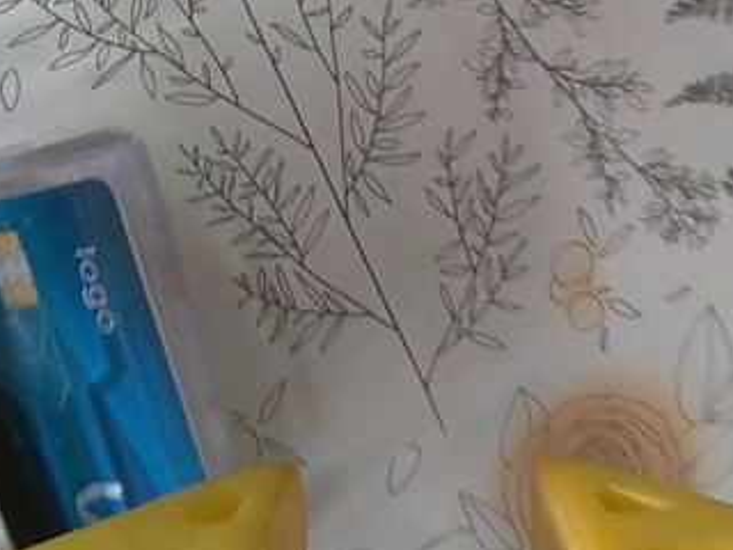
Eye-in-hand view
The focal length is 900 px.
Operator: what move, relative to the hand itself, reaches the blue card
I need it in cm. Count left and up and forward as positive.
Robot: +5, +0, +4
